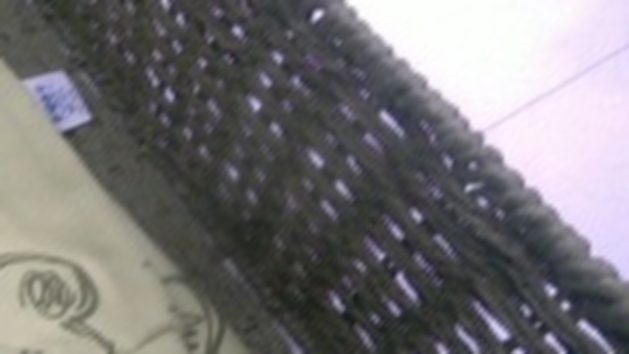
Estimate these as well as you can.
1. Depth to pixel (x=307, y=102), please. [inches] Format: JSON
{"result_in": 7.3}
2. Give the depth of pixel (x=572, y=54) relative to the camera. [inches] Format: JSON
{"result_in": 14.1}
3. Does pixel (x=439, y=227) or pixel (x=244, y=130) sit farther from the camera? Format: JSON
{"result": "pixel (x=244, y=130)"}
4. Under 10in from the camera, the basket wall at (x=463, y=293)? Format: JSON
{"result": true}
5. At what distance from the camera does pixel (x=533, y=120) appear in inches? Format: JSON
{"result_in": 13.0}
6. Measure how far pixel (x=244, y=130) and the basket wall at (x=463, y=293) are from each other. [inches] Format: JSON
{"result_in": 3.1}
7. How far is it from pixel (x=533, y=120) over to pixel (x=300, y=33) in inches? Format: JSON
{"result_in": 7.2}
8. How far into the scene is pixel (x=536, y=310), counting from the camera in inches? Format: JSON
{"result_in": 6.1}
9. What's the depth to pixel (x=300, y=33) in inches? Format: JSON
{"result_in": 6.8}
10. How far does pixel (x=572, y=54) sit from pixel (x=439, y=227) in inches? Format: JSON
{"result_in": 8.8}
